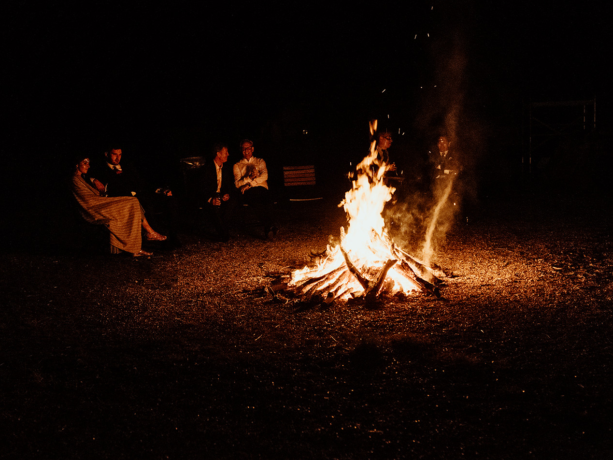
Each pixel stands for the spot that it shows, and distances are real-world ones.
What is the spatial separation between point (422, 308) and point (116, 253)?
14.6ft

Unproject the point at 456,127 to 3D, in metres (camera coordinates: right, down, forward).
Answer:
(4.83, -3.29, 16.02)

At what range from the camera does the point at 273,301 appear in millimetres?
4871

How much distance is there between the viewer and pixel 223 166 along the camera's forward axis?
7.81 m

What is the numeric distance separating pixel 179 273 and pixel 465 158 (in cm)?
1151

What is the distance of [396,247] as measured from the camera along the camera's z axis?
5548mm

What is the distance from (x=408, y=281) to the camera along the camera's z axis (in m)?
5.07

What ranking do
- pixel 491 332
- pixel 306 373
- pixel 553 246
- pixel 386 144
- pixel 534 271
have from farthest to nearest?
1. pixel 386 144
2. pixel 553 246
3. pixel 534 271
4. pixel 491 332
5. pixel 306 373

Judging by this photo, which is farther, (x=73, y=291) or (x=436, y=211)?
(x=436, y=211)

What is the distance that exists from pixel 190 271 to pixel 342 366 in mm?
3155

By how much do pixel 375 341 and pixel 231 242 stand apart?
4.20m

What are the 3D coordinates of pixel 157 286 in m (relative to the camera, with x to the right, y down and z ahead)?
(-1.68, 0.64, 5.50)

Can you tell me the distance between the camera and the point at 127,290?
5388 millimetres

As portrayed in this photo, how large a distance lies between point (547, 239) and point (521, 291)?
2466mm

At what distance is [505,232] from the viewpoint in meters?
7.64

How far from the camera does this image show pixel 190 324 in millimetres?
4328

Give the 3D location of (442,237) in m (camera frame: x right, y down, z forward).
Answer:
(2.04, 0.10, 7.46)

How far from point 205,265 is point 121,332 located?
2178 mm

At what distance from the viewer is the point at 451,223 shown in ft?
27.4

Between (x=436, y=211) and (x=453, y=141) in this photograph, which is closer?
(x=436, y=211)

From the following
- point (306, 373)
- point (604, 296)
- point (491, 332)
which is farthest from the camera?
point (604, 296)

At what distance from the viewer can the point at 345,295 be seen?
488 cm

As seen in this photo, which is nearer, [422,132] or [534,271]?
[534,271]
